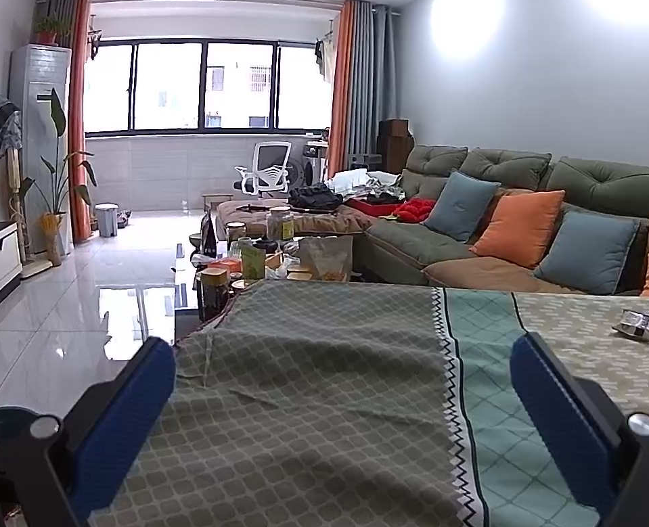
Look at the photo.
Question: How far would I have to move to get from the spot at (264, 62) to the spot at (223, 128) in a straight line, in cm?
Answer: approximately 94 centimeters

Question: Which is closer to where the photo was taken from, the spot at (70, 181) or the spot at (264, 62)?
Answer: the spot at (70, 181)

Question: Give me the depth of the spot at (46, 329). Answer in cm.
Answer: approximately 176 centimeters

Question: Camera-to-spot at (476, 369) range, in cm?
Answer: approximately 32 centimeters

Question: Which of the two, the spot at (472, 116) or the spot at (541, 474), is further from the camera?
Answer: the spot at (472, 116)

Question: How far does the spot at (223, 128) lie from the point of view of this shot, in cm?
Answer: approximately 465 centimeters

